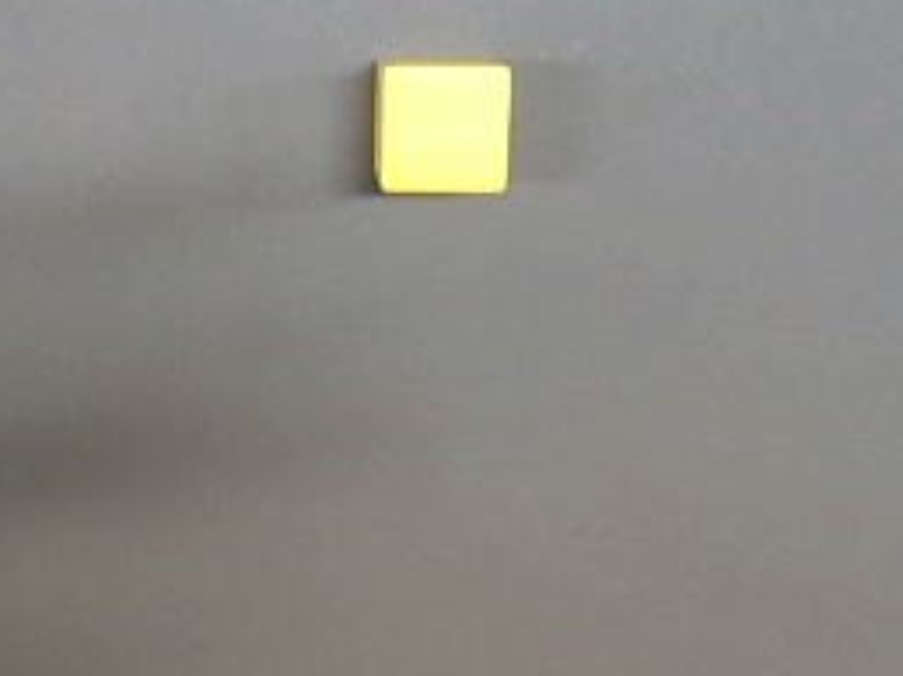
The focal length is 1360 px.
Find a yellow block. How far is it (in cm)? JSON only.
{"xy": [442, 110], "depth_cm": 53.3}
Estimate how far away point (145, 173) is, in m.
0.579
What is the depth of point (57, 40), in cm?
56.6
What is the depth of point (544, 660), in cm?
63.6
